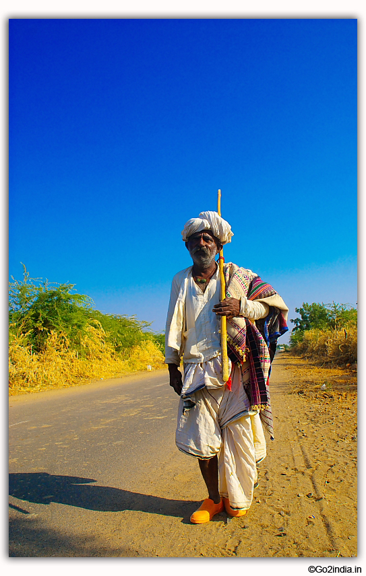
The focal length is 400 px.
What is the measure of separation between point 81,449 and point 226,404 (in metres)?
2.90

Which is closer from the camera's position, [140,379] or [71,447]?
[71,447]

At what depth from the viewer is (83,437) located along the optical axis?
229 inches

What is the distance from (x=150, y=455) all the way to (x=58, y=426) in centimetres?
251

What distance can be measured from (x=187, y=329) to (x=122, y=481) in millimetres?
1805

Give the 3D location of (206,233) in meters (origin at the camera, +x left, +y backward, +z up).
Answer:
(-0.20, -3.29, 0.45)

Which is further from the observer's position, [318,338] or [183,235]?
[318,338]

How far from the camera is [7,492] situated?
2.60m

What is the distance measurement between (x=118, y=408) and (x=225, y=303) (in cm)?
600

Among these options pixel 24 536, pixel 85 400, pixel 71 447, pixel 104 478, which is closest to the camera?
pixel 24 536

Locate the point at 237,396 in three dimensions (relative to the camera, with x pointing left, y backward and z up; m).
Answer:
(-0.42, -3.05, -0.84)

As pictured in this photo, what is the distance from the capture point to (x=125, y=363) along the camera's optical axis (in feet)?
66.2

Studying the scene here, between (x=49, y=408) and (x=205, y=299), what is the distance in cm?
658

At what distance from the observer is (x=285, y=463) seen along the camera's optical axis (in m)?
4.18

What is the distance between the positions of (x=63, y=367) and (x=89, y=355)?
242 centimetres

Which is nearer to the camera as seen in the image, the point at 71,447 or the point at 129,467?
the point at 129,467

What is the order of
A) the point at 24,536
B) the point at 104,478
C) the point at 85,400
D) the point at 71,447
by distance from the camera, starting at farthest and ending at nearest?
the point at 85,400
the point at 71,447
the point at 104,478
the point at 24,536

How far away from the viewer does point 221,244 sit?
11.2ft

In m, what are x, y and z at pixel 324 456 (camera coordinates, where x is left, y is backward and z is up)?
(-1.54, -4.33, -1.84)

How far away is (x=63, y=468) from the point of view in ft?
14.5

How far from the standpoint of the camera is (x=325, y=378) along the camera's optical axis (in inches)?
500

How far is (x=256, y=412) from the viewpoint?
300cm

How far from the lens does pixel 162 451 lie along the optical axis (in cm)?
488
